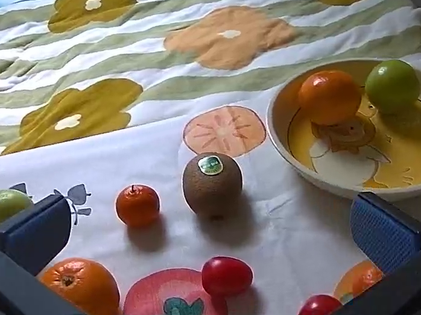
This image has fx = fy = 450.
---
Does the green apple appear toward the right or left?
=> Right.
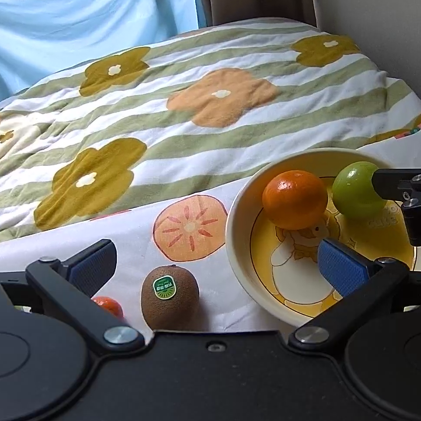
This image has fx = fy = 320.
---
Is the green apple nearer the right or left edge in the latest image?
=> Right.
